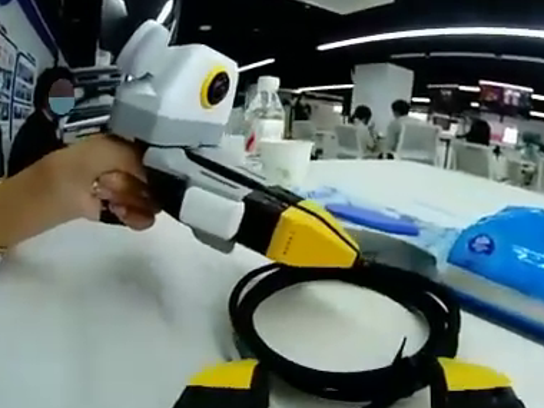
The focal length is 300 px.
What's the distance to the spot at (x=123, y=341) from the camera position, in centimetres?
15.0 cm
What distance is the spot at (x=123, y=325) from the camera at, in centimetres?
16.4 cm
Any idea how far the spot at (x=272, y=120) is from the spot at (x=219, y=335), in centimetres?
34.0 cm
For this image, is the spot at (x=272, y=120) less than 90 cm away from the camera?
yes
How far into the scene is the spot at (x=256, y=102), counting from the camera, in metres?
0.446 m
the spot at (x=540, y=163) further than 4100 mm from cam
no
